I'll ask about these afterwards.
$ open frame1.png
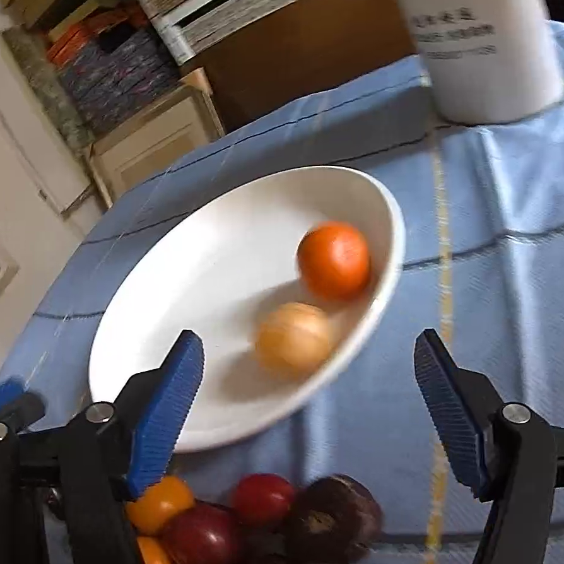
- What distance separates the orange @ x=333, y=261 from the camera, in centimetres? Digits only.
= 22.3
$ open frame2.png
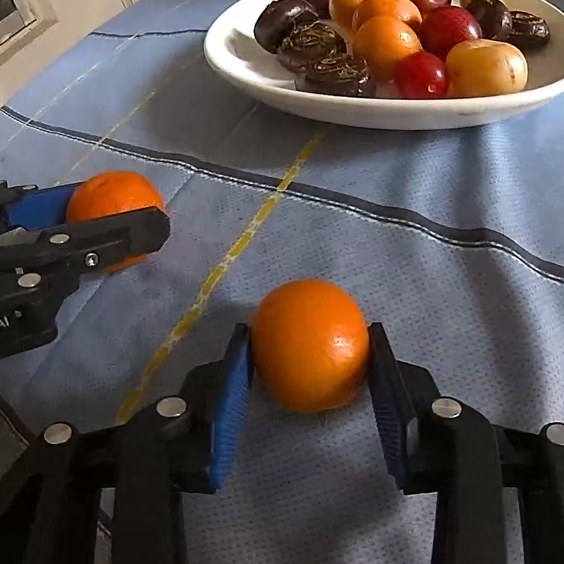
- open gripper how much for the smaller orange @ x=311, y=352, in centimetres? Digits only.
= 3.4
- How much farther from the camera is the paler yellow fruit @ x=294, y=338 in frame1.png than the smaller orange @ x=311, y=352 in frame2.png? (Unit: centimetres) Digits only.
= 8.5
